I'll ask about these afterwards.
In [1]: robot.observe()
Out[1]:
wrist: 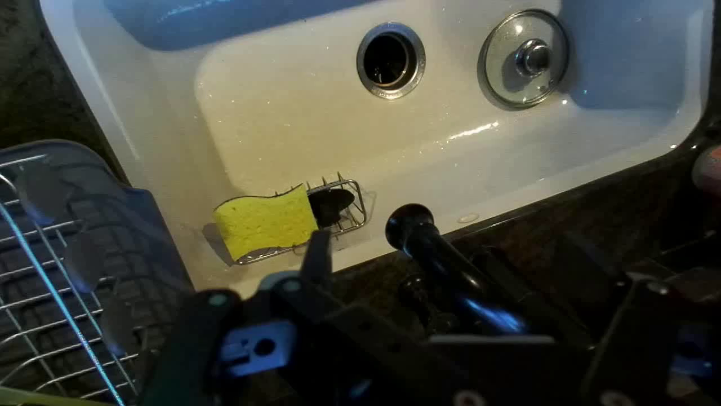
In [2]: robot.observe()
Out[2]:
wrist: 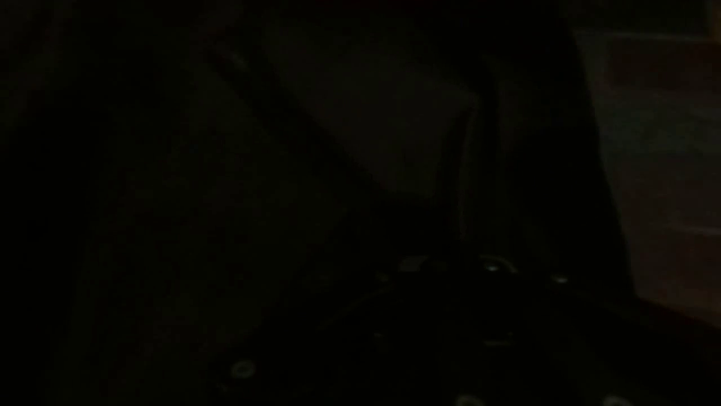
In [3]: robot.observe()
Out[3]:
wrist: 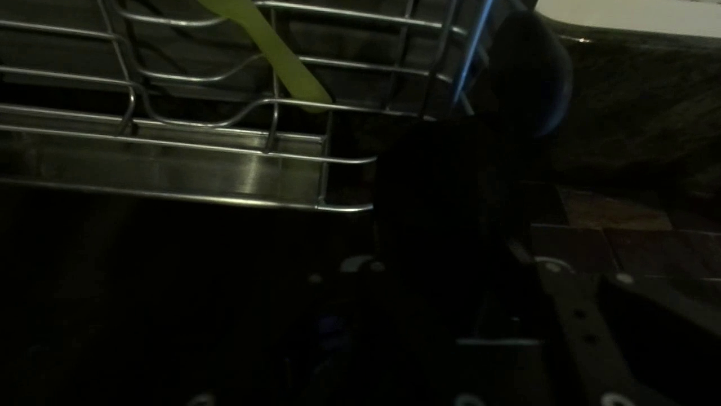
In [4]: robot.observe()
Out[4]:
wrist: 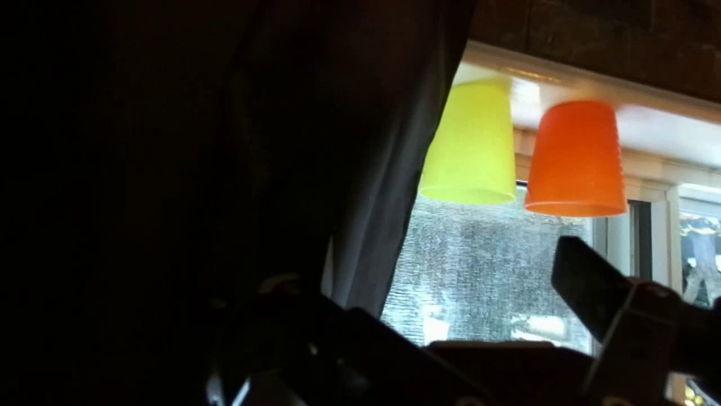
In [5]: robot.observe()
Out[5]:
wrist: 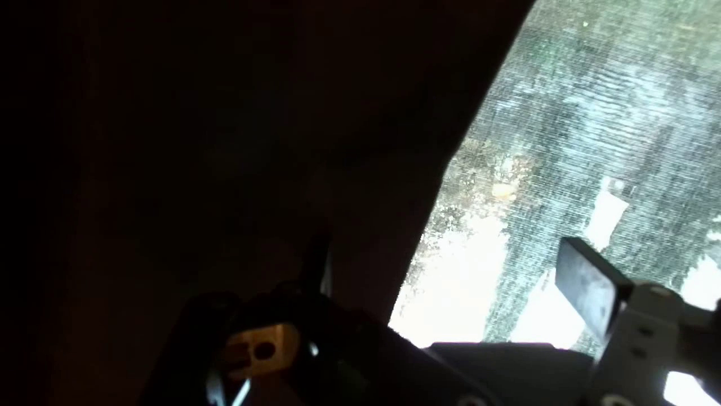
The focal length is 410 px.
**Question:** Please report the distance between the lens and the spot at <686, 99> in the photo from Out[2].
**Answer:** 26.0 centimetres.

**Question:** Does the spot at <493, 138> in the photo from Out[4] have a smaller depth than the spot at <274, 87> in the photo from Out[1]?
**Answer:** Yes.

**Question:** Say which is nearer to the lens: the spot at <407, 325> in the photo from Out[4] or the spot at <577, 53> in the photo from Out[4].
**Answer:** The spot at <577, 53> in the photo from Out[4].

